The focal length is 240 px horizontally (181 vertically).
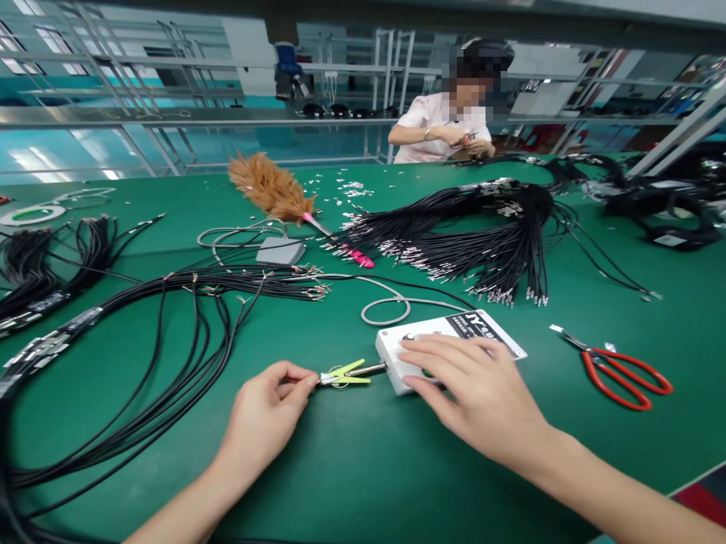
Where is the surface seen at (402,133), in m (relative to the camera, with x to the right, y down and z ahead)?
(0.159, -0.740, 0.962)

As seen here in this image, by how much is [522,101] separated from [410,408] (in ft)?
12.96

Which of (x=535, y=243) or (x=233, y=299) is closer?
(x=233, y=299)

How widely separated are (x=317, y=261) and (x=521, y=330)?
0.39 m

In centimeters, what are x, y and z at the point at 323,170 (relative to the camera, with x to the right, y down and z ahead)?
(-15.7, -53.1, 93.9)

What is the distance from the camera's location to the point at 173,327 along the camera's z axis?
1.151 ft

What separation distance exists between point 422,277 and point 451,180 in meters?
0.69

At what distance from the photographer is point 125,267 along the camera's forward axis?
0.46 m

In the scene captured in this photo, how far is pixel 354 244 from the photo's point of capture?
49.8 cm

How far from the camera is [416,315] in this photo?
0.38 m

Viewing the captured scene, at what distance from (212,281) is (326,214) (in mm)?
365

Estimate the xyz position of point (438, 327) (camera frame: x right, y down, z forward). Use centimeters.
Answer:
(9.7, 9.5, 30.7)

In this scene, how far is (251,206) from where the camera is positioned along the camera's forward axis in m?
0.66

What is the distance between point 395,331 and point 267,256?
31.1 cm

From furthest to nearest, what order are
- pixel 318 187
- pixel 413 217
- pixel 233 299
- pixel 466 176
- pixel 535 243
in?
pixel 466 176 > pixel 318 187 > pixel 413 217 > pixel 535 243 > pixel 233 299

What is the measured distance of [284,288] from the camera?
411 millimetres

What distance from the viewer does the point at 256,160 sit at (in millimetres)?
718

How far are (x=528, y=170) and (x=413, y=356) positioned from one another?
124.3cm

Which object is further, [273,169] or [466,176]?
[466,176]

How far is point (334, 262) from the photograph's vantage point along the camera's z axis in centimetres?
47.9

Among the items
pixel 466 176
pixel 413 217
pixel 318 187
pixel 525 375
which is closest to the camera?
pixel 525 375

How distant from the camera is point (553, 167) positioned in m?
1.05

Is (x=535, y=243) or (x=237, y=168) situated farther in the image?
(x=237, y=168)
